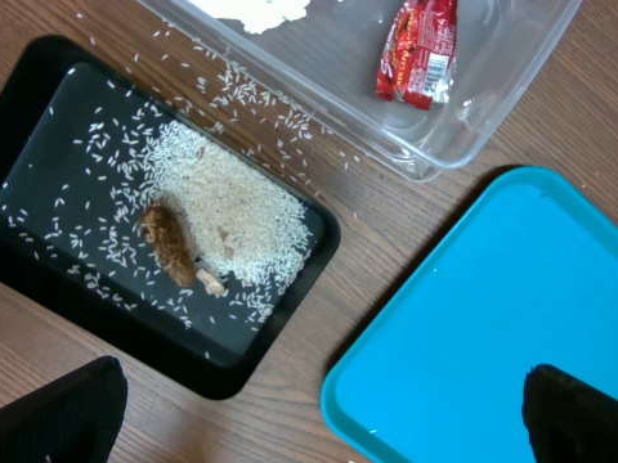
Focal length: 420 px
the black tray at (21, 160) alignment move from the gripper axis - 9.9 in left, 0.9 in down
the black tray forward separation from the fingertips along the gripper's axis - 10.2 in
